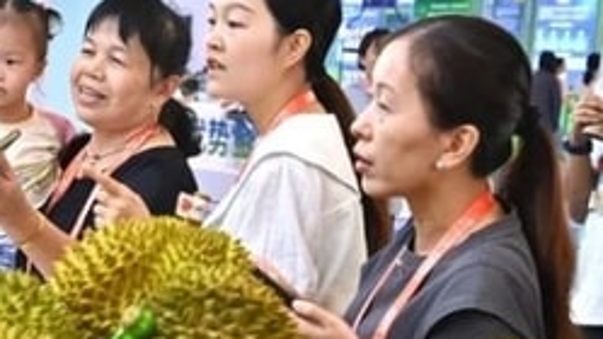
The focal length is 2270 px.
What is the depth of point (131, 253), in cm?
230.3
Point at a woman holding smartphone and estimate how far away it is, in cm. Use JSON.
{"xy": [112, 141], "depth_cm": 374.1}
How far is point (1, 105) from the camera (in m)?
4.409
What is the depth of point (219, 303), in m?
2.119
